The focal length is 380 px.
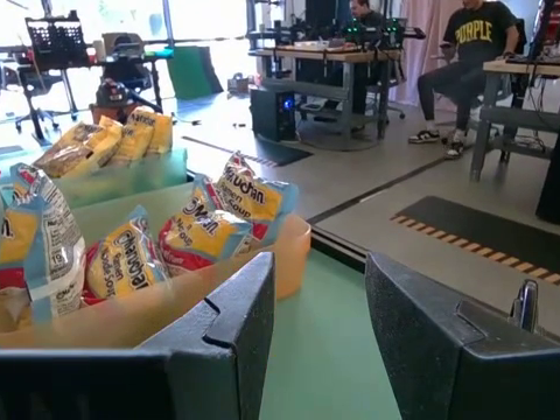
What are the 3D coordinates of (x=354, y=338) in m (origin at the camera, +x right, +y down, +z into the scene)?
(0.062, 0.107, 0.314)

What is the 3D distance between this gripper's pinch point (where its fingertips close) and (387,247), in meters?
2.044

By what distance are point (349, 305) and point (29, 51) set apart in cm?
468.2

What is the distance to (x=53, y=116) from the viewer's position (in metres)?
4.083

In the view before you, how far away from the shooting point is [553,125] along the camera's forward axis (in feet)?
7.733

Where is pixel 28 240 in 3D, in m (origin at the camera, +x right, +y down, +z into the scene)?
(-0.164, 0.020, 0.253)

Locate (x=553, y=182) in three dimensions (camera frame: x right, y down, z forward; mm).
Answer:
(1660, -166, 2237)

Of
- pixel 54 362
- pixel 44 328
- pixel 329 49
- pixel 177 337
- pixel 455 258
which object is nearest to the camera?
pixel 54 362

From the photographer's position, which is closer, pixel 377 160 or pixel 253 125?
pixel 377 160

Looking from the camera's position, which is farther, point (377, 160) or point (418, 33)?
point (418, 33)

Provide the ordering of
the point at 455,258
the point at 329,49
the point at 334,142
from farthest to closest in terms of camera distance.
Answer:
the point at 334,142
the point at 329,49
the point at 455,258

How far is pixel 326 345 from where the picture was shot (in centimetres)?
30.8

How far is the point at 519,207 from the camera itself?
2454 millimetres

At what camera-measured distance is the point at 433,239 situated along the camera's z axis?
212.1 cm

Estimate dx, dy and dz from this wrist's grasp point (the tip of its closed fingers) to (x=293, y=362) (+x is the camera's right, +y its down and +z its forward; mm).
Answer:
(-4, 99, 186)

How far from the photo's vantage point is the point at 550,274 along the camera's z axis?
1794mm

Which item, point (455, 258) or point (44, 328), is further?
point (455, 258)

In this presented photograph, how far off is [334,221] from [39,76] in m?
3.498

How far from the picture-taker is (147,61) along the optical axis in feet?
14.897

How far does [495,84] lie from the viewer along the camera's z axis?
2.684 metres

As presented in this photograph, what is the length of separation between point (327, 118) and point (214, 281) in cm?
378.3

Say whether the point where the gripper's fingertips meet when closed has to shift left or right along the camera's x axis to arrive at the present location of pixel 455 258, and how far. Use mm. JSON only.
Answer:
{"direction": "right", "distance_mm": 899}

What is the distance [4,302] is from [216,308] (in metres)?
0.269

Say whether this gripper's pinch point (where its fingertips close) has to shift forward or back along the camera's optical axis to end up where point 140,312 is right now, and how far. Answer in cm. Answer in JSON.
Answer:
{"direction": "forward", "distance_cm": 17.2}

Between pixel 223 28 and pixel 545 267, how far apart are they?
447.2 cm

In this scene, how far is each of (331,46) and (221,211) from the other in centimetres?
349.9

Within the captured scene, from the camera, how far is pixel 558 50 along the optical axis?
8.353 feet
